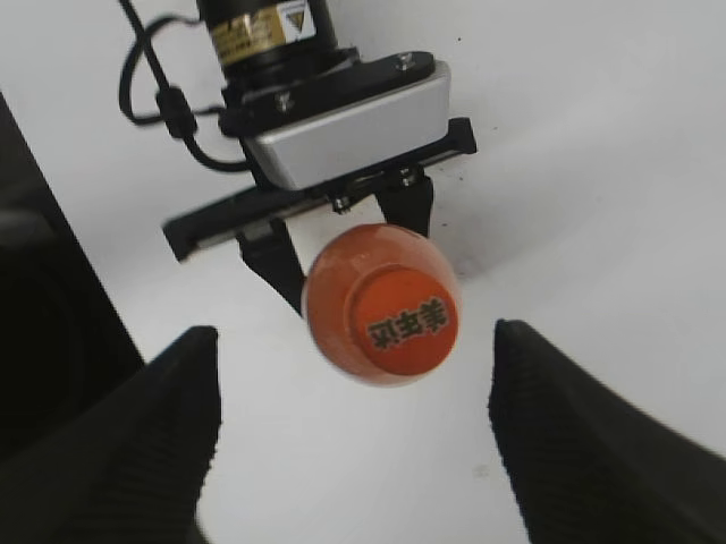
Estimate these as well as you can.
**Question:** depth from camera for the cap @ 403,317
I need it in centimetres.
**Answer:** 15 cm

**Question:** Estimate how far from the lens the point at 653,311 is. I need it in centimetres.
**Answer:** 40 cm

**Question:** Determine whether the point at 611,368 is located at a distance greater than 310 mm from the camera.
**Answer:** Yes

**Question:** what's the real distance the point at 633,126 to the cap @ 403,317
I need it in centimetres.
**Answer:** 33 cm

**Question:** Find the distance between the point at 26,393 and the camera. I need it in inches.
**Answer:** 19 in

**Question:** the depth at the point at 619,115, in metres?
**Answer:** 0.40 m

